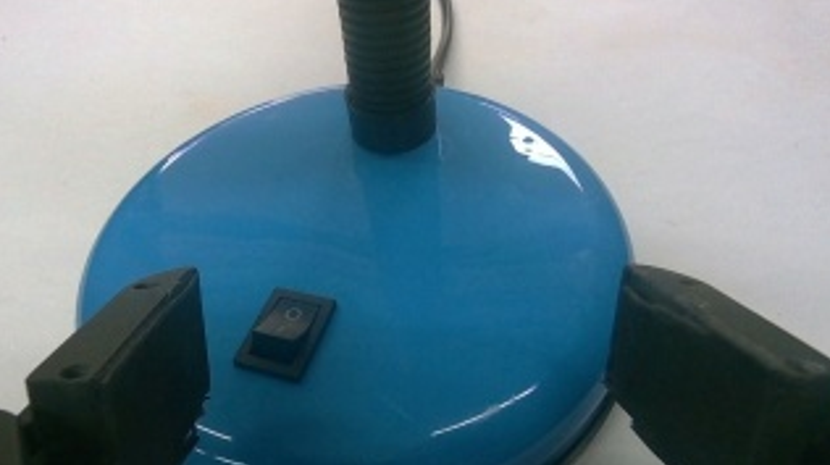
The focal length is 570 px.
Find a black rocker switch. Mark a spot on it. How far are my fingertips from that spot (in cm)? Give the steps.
Where the fingertips would meet: at (412, 340), depth ≈ 11.2 cm
Black rocker switch: at (277, 350), depth ≈ 11.7 cm
Ahead = object depth - fingertip depth = 11.7 - 11.2 = 0.5 cm
Right of the fingertips ≈ -2.7 cm
Down from the fingertips ≈ 0.2 cm
Total distance = √(ahead² + right² + down²) = √(0.5² + (-2.7)² + 0.2²) = 2.8 cm
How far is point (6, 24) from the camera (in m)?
0.296
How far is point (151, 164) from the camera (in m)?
0.206
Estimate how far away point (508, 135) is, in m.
0.156
